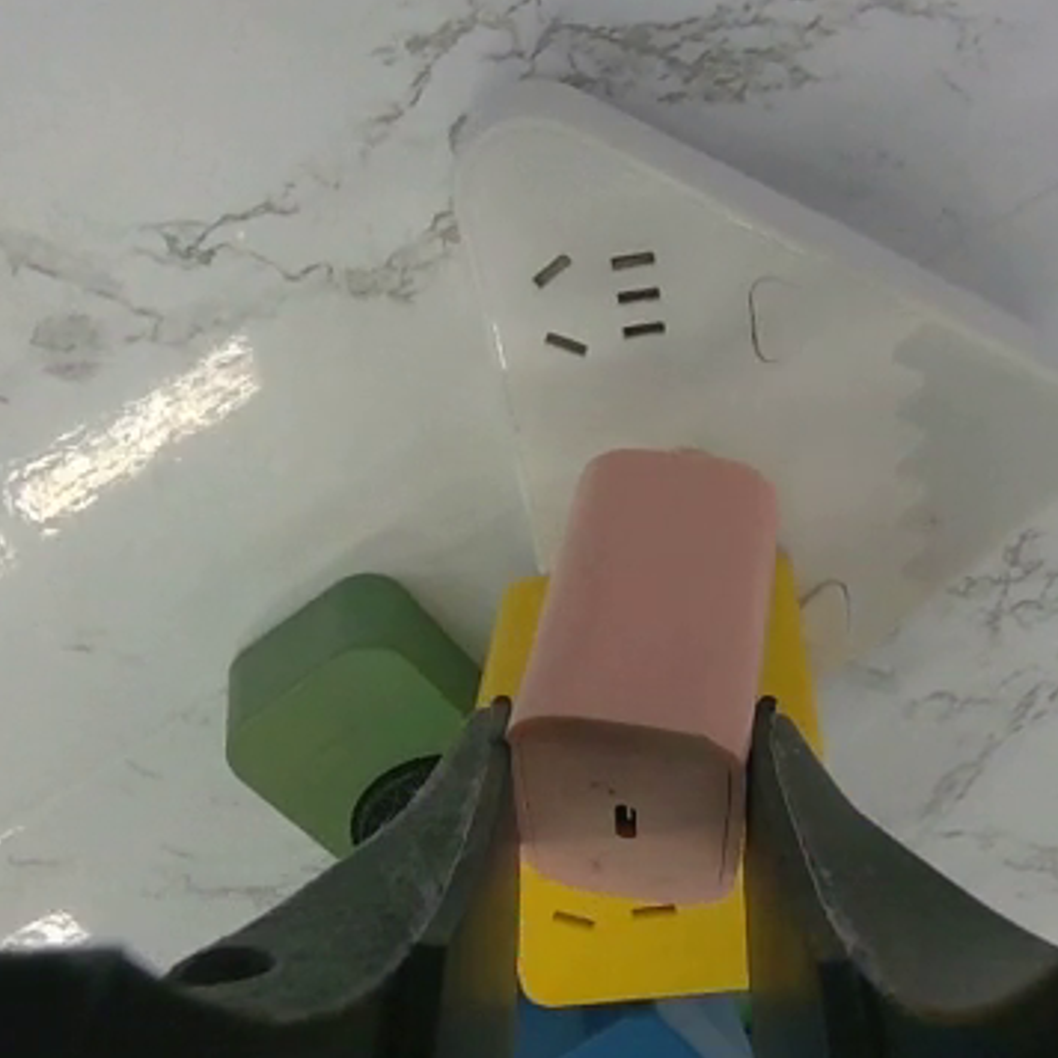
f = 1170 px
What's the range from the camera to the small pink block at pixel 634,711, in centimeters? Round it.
Around 13 cm.
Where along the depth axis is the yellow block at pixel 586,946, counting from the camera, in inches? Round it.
Around 8 in.
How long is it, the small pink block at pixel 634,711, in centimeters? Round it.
Around 6 cm.
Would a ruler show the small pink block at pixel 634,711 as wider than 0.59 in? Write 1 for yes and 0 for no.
1
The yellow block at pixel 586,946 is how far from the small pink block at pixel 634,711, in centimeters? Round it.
Around 10 cm.
